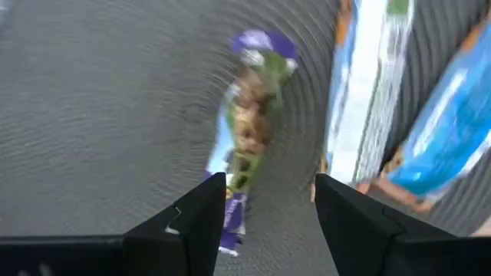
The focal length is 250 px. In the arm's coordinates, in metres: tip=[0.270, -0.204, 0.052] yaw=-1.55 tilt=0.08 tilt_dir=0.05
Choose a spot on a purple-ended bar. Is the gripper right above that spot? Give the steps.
Purple-ended bar: pixel (247, 131)
Going straight down, the gripper lands at: (265, 156)
Error right in the image: about -0.011 m
Error up in the image: about 0.016 m
Image right, in the arm's axes = (cos(yaw), sin(yaw)) = (cos(-1.55), sin(-1.55)) = (0.021, -1.000)
Image up, in the arm's axes = (-sin(yaw), cos(yaw)) = (1.000, 0.021)
Move = error right * image right + error up * image up = -0.011 * (0.021, -1.000) + 0.016 * (1.000, 0.021) = (0.016, 0.011) m
Goal = tip + move = (0.270, -0.204) + (0.016, 0.011) = (0.286, -0.193) m
Distance to move = sqrt(0.016^2 + 0.011^2) = 0.019 m
Lined up (within 0.02 m)? 0.019 < 0.02, so yes
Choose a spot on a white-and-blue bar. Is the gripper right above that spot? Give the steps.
White-and-blue bar: pixel (368, 91)
Going straight down, the gripper lands at: (265, 156)
Error right in the image: about 0.049 m
Error up in the image: about 0.037 m
Image right, in the arm's axes = (cos(yaw), sin(yaw)) = (cos(-1.55), sin(-1.55)) = (0.021, -1.000)
Image up, in the arm's axes = (-sin(yaw), cos(yaw)) = (1.000, 0.021)
Move = error right * image right + error up * image up = 0.049 * (0.021, -1.000) + 0.037 * (1.000, 0.021) = (0.038, -0.048) m
Goal = tip + move = (0.270, -0.204) + (0.038, -0.048) = (0.308, -0.252) m
Distance to move = sqrt(0.038^2 + (-0.048)^2) = 0.061 m
Lined up (within 0.02 m)? 0.061 >= 0.02, so no
